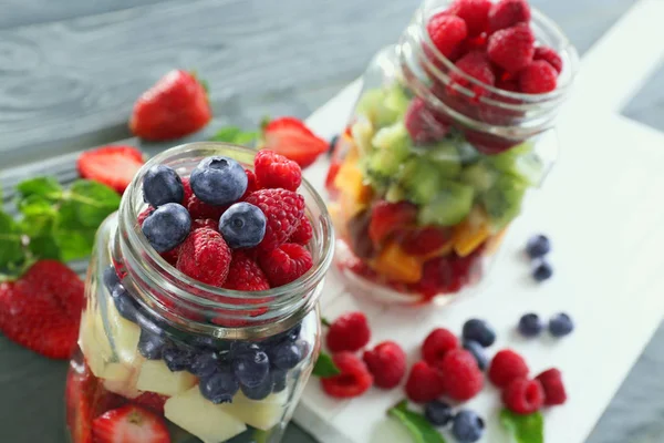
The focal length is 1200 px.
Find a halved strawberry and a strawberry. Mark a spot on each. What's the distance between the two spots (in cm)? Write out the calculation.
Halved strawberry: pixel (111, 165), depth ≈ 49.9 cm
Strawberry: pixel (170, 107), depth ≈ 53.2 cm
Gap across the image ≈ 3.4 cm
Depth gap = 53.2 − 49.9 = 3.3 cm
Total distance = √(gap across the image² + depth gap²) = √(3.4² + 3.3²) = 4.7 cm
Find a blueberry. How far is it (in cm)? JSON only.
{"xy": [218, 181], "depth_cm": 35.3}
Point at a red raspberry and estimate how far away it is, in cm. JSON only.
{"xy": [278, 215], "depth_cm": 35.5}
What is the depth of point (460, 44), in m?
0.45
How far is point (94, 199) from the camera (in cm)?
45.2
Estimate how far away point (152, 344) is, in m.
0.36
